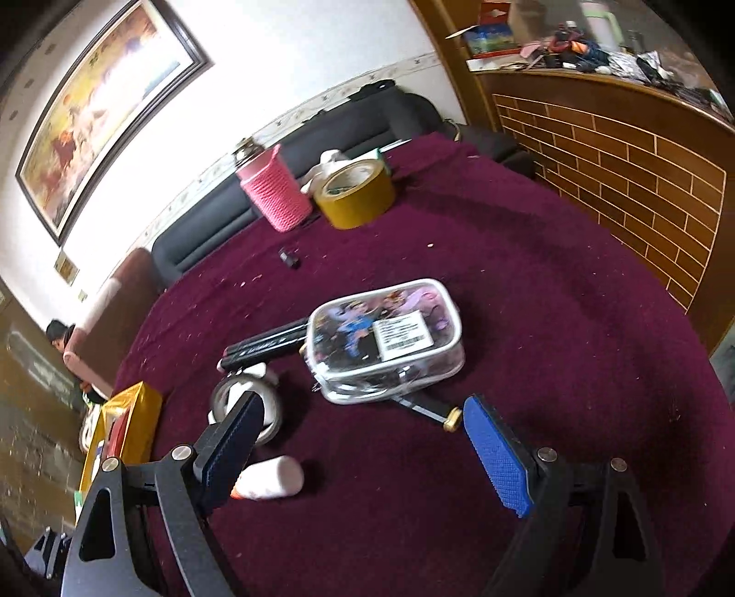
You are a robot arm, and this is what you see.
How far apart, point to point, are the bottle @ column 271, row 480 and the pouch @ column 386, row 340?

5 inches.

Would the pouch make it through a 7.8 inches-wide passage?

Yep.

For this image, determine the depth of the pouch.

7 inches.

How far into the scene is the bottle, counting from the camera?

6 inches.

